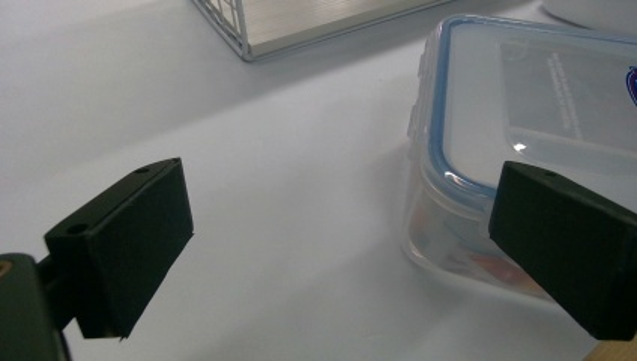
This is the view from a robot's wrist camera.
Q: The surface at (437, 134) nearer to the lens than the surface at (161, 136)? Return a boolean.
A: True
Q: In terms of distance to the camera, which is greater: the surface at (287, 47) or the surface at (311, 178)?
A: surface at (287, 47)
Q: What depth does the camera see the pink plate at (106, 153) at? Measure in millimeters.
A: No pink plate visible
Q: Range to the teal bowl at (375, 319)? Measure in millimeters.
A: Not in frame
